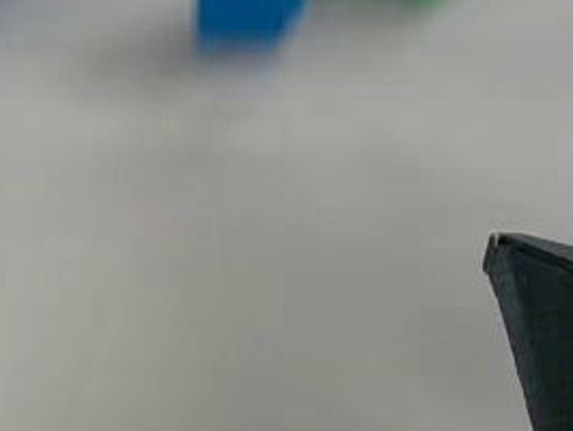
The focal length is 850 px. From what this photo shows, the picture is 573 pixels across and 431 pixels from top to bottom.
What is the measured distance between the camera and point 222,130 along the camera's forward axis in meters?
0.176

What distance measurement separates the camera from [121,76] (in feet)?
0.616

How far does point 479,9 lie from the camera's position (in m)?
0.202

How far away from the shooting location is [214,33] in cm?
19.2

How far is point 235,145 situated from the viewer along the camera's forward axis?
0.173 meters
